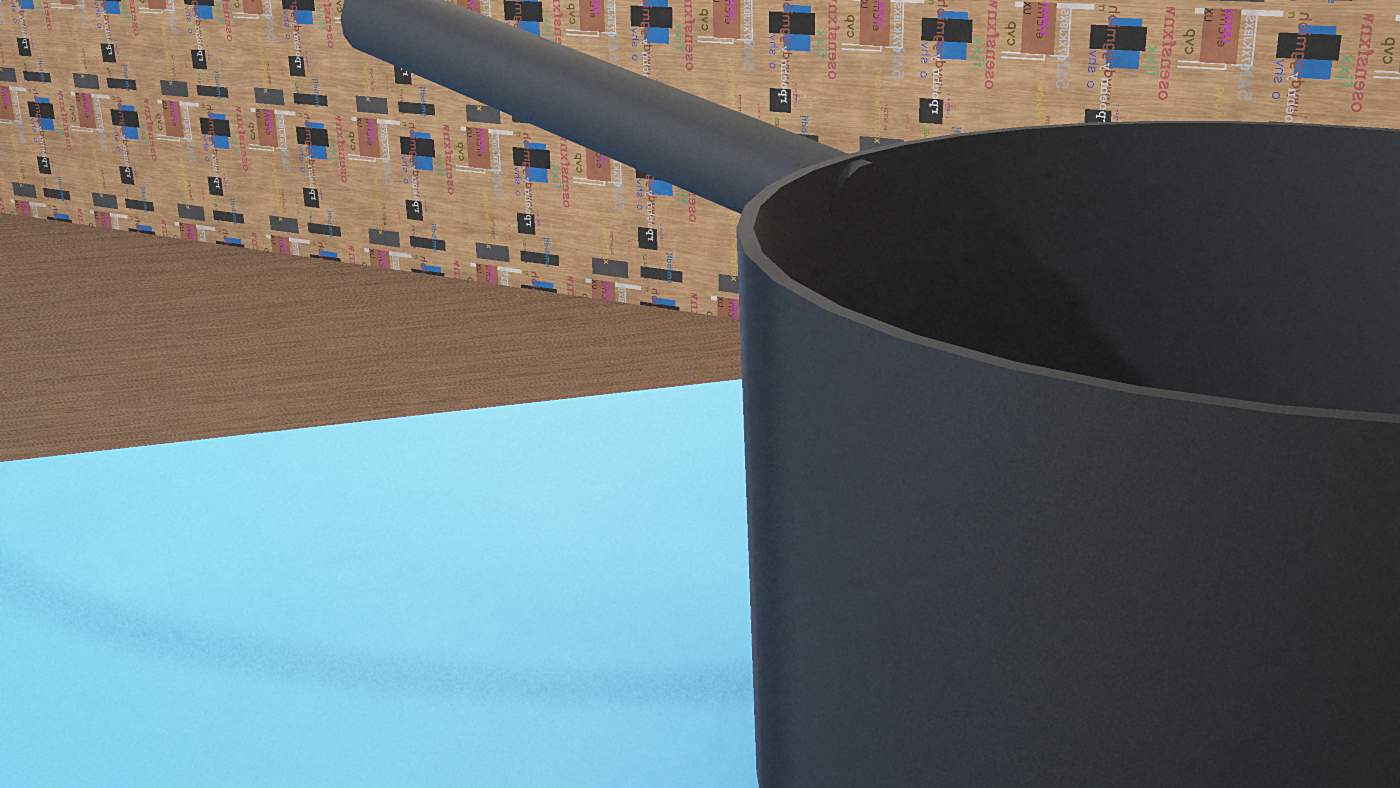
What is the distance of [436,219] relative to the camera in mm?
3269

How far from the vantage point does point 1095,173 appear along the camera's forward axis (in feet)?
1.200

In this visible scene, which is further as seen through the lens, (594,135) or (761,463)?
(594,135)

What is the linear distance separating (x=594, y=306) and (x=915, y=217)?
9.012 ft

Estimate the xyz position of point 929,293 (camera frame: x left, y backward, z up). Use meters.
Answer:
(-0.054, -0.359, 0.024)

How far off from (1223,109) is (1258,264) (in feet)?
7.268

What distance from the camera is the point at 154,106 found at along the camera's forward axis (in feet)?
11.702

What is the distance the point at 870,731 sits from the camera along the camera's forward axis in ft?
0.800

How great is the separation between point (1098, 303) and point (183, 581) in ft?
0.805

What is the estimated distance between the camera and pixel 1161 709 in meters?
0.206

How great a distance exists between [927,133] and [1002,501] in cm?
254.0

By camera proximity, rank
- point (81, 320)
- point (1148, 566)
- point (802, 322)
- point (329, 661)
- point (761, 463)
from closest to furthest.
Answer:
1. point (1148, 566)
2. point (802, 322)
3. point (761, 463)
4. point (329, 661)
5. point (81, 320)

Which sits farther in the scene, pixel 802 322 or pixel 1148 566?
pixel 802 322

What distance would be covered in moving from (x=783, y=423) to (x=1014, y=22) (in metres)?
2.433

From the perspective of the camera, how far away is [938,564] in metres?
0.221

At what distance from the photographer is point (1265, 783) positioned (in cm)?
20.3

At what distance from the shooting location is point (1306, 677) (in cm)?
19.6

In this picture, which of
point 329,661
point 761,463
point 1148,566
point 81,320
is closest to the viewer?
point 1148,566

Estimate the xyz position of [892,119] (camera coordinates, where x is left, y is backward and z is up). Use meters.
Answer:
(-0.341, -2.701, 0.486)

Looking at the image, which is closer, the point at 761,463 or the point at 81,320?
the point at 761,463

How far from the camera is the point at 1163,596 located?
0.200 m

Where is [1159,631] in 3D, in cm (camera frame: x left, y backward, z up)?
(-6.1, -20.2, -3.1)

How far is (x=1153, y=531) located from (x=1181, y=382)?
19.6cm
